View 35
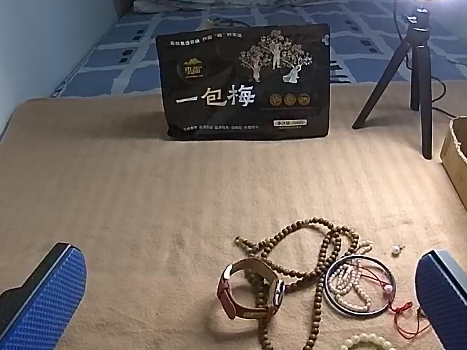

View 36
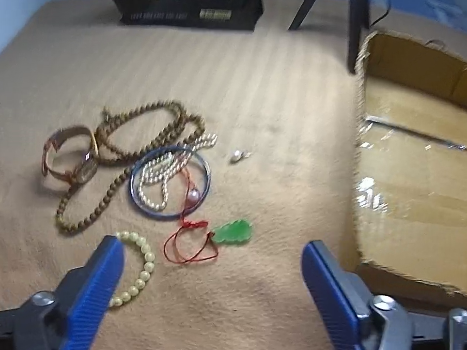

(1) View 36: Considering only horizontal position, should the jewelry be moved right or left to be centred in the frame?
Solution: right
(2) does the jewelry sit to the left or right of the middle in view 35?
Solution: right
